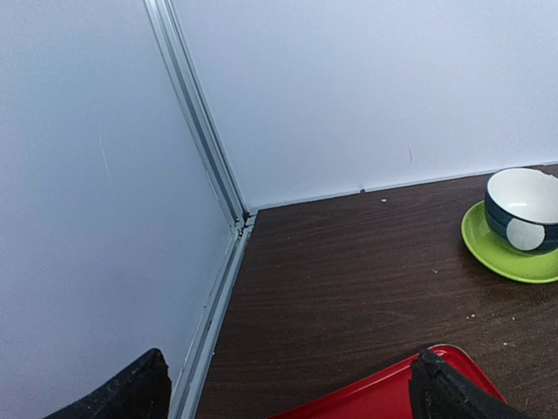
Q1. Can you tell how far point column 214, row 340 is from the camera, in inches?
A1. Roughly 11.2 inches.

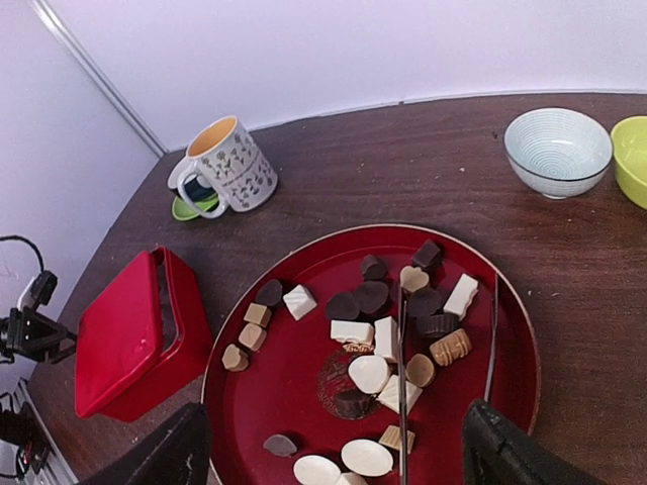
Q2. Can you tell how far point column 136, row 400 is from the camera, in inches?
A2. Roughly 12.9 inches.

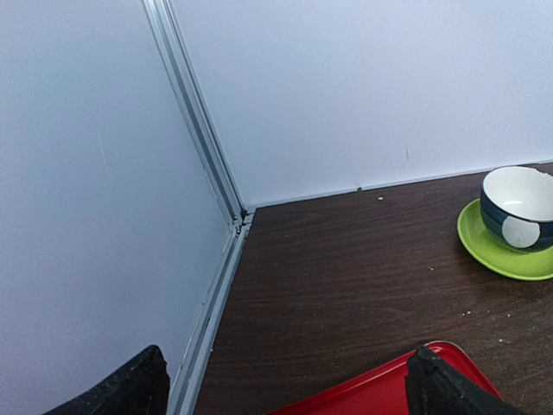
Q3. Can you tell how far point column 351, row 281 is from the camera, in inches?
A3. Roughly 11.9 inches.

